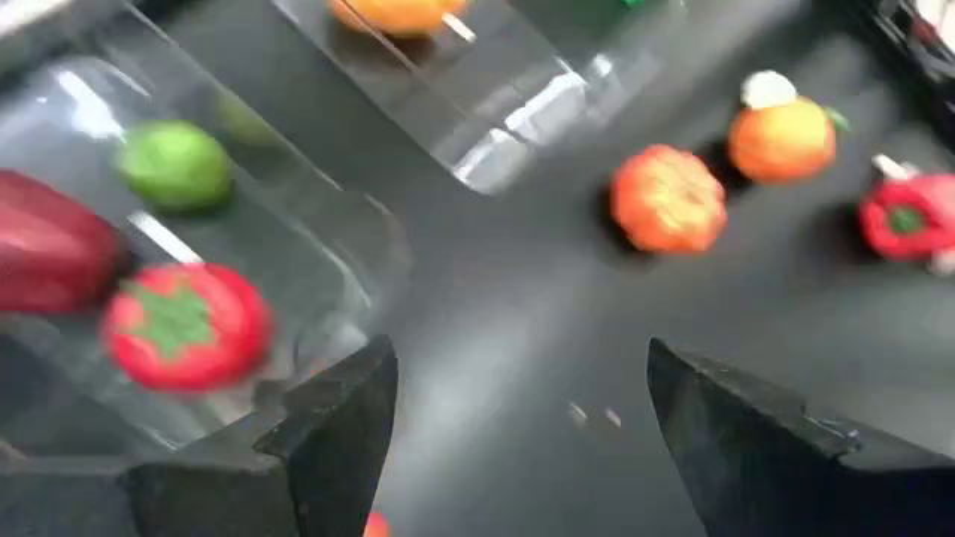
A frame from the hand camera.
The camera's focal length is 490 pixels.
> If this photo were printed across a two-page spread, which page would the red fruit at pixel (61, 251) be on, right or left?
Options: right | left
left
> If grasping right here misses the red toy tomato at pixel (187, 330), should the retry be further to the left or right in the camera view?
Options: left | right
left
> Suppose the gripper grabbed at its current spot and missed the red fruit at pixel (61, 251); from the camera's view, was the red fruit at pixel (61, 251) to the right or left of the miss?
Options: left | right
left
